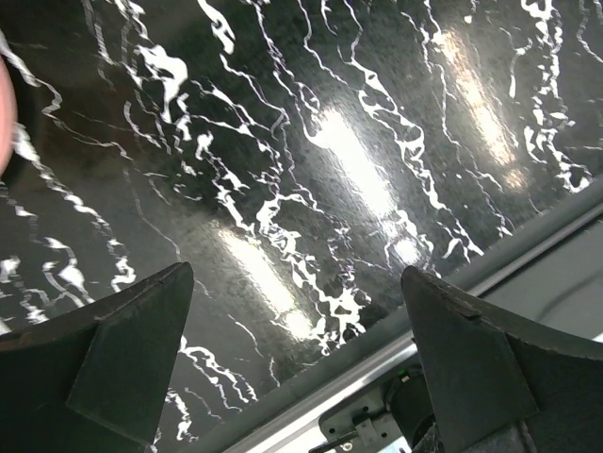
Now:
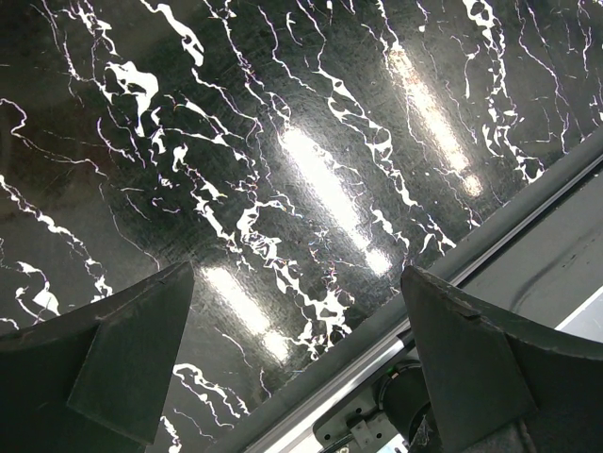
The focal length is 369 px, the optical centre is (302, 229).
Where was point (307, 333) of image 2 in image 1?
[320, 329]
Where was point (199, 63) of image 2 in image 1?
[228, 50]
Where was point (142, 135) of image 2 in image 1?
[169, 121]
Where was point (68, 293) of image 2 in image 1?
[92, 270]
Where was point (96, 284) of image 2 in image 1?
[118, 264]
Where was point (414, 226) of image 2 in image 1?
[439, 230]
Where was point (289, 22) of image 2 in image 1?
[324, 8]
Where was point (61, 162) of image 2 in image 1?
[90, 144]
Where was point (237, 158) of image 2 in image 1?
[262, 149]
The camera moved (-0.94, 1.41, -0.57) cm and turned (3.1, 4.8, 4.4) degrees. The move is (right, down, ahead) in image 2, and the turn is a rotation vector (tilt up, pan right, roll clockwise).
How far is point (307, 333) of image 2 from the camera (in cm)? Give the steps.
Same point in image 1: (320, 329)
Lens distortion: small
Corrected for the turn = (320, 329) rotated by (-3.1, -4.8, -4.4) degrees = (298, 350)
Shift in y = 350 - 333 = 17 px
Pixels from centre = 350 - 229 = 121 px
Depth = (focal length * move down - pixels from centre * move ahead) / shift = (369 * 1.41 - 121 * (-0.57)) / 17 = (520.29 - (-68.97)) / 17 = 589.26 / 17 = 34.7 cm
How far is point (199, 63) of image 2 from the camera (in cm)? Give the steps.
Same point in image 1: (228, 50)
Lens distortion: small
Corrected for the turn = (228, 50) rotated by (-3.1, -4.8, -4.4) degrees = (185, 78)
Shift in y = 78 - 63 = 15 px
Pixels from centre = 78 - 229 = -151 px
Depth = (focal length * move down - pixels from centre * move ahead) / shift = (369 * 1.41 - (-151) * (-0.57)) / 15 = (520.29 - 86.07) / 15 = 434.22 / 15 = 28.9 cm
